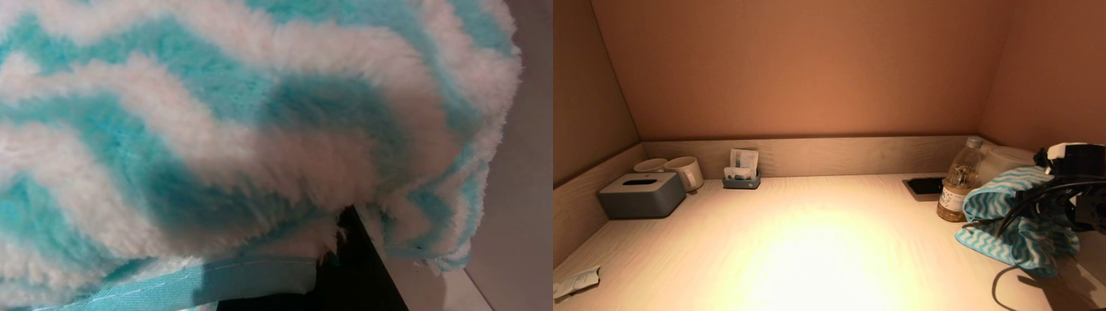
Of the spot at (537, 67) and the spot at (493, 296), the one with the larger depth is the spot at (493, 296).
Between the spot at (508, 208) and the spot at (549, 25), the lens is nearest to the spot at (549, 25).
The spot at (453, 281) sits 23.4 centimeters from the camera.
